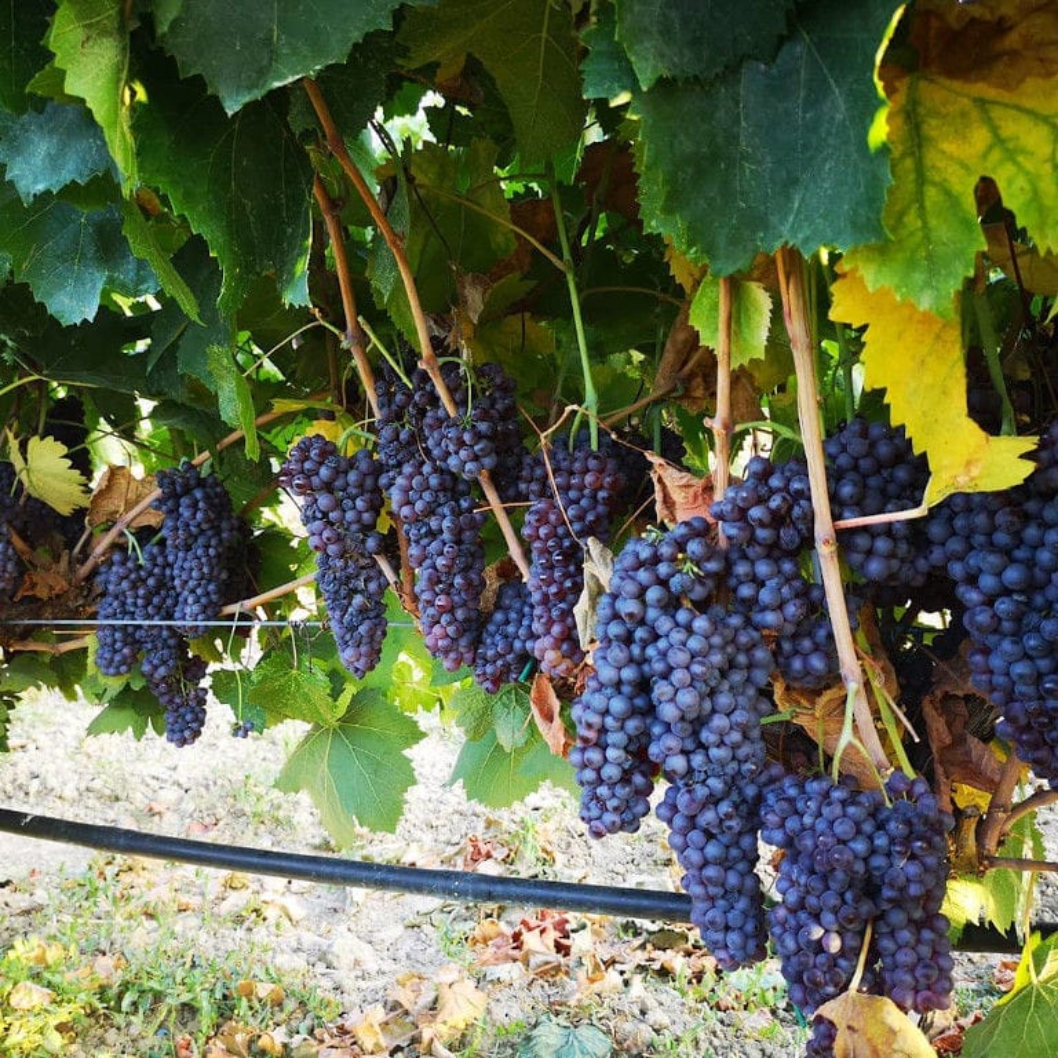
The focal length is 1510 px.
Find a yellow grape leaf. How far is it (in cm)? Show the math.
Pixel: (927, 390)
Edges: (847, 272), (996, 489)
Span in pixels = √((996 - 847)² + (489 - 272)²) = 263 px
Physical span ≈ 11.9 cm
Depth = focal length × physical span / span in pixels = 1510 × 11.9 / 263 = 68.3 cm
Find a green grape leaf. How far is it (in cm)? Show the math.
Pixel: (232, 183)
Edges: (157, 68), (306, 302)
Span in pixels = √((306 - 157)² + (302 - 68)²) = 277 px
Physical span ≈ 14.9 cm
Depth = focal length × physical span / span in pixels = 1510 × 14.9 / 277 = 81.2 cm
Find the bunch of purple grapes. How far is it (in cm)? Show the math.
Pixel: (343, 542)
Edges: (321, 437), (368, 671)
Span in pixels = √((368 - 321)² + (671 - 437)²) = 239 px
Physical span ≈ 15.4 cm
Depth = focal length × physical span / span in pixels = 1510 × 15.4 / 239 = 97.3 cm
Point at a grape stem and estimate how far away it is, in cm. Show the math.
Pixel: (821, 499)
Edges: (784, 247), (883, 776)
Span in pixels = √((883 - 784)² + (776 - 247)²) = 538 px
Physical span ≈ 25.7 cm
Depth = focal length × physical span / span in pixels = 1510 × 25.7 / 538 = 72.1 cm
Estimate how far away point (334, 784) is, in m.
1.29
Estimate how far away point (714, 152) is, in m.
0.67
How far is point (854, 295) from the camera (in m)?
0.68
